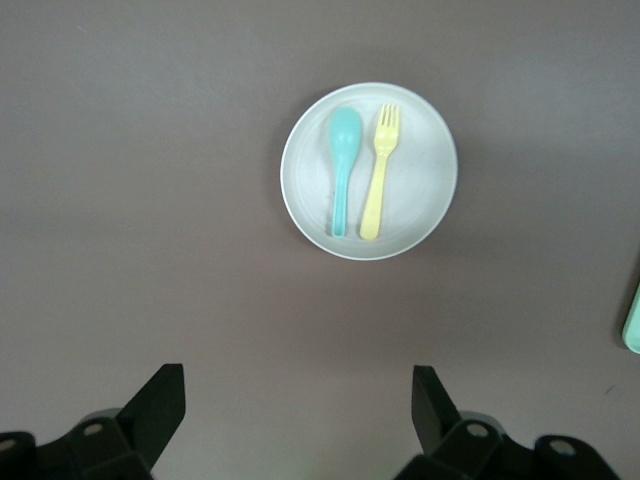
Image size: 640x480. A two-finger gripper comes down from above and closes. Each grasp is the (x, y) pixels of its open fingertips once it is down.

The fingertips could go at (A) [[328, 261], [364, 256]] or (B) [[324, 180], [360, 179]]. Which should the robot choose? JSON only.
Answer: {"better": "B", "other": "finger_hits_object"}

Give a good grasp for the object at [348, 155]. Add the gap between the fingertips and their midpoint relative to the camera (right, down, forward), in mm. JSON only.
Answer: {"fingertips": [[322, 163], [363, 162]], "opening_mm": 47, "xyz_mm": [23, -92, 438]}

